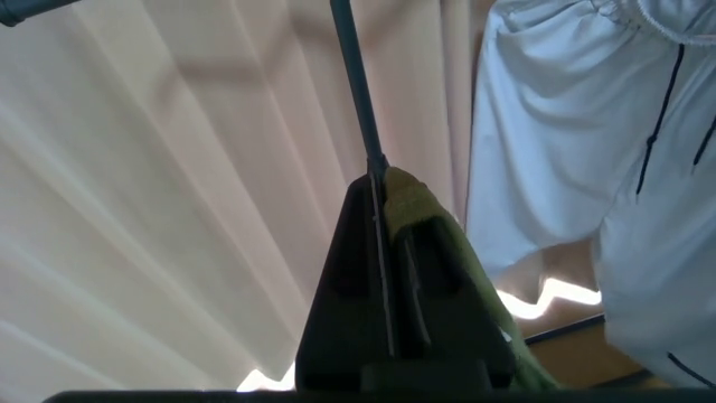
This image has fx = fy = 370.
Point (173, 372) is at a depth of 41.6 in.
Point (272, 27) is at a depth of 21.4 in.
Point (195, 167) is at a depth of 25.5 in.
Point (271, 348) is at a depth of 44.1 in.
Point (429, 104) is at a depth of 24.7 in.
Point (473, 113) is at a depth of 25.6 in.
